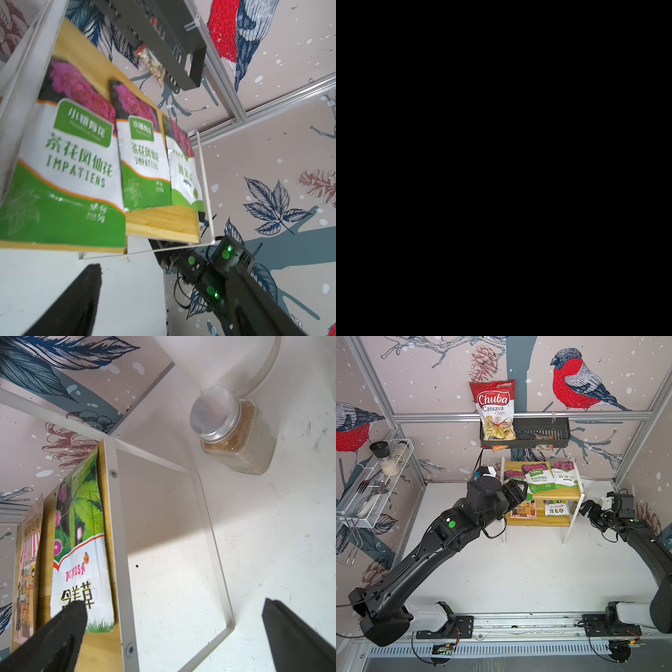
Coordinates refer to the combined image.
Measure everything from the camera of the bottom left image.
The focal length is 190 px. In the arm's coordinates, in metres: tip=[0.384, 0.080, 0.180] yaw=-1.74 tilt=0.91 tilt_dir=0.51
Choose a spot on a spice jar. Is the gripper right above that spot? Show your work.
Spice jar: pixel (233, 429)
Spot straight below the gripper: (264, 572)
Gap right in the image ~ 0.011 m (measured parallel to the ground, though from here the point appears left of the landing spot)
Gap up in the image ~ 0.119 m
Image right, in the arm's axes = (cos(yaw), sin(yaw)) = (cos(-1.74), sin(-1.74)) = (-0.168, -0.986)
Image up, in the arm's axes = (-sin(yaw), cos(yaw)) = (0.986, -0.168)
Move = gap right * image right + gap up * image up = 0.011 * (-0.168, -0.986) + 0.119 * (0.986, -0.168) = (0.115, -0.031) m
New position = tip + move = (0.384, 0.080) + (0.115, -0.031) = (0.499, 0.049) m
Length of the move = sqrt(0.115**2 + (-0.031)**2) = 0.119 m
Lined up (within 0.02 m)? 0.119 >= 0.02, so no
